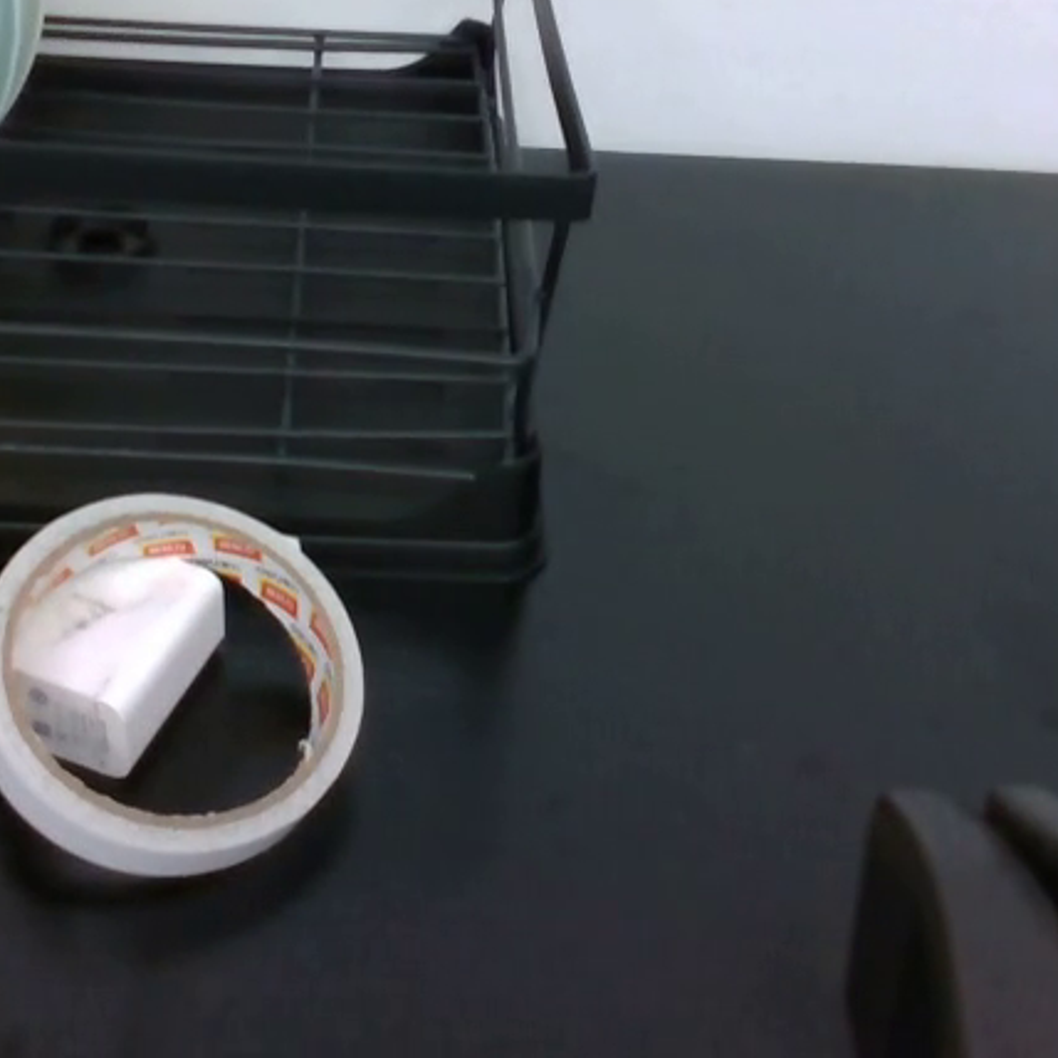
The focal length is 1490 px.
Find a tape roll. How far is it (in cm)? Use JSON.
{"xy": [119, 836], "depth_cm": 33.9}
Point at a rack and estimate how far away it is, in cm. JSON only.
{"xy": [223, 278], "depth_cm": 54.1}
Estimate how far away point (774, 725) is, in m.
0.408
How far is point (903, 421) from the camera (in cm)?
51.6
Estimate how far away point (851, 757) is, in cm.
40.3
